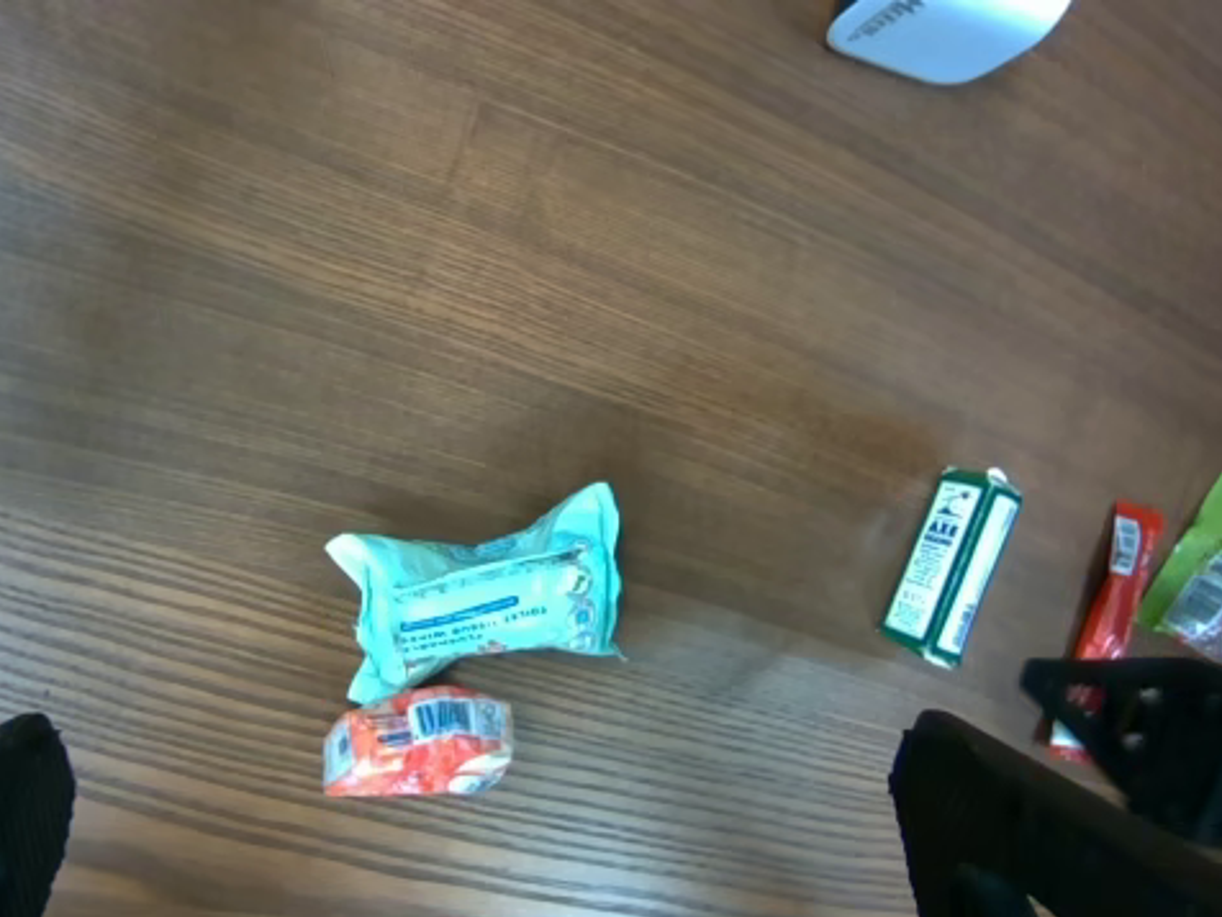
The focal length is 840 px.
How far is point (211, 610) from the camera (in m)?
0.347
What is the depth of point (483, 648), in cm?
34.1
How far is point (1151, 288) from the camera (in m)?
0.472
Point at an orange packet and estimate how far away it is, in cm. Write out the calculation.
Position in the image: (414, 746)
Opposite edges: (327, 741), (509, 741)
Apparent size = 509 - 327 = 182 px
Real size ≈ 7.3 cm
Distance from the camera = focal length · real size / apparent size = 840 · 7.3 / 182 = 33.7 cm
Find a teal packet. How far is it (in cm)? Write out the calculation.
Position in the image: (517, 592)
Opposite edges: (360, 617), (615, 567)
Apparent size = √((615 - 360)² + (617 - 567)²) = 260 px
Real size ≈ 10.6 cm
Distance from the camera = focal length · real size / apparent size = 840 · 10.6 / 260 = 34.2 cm
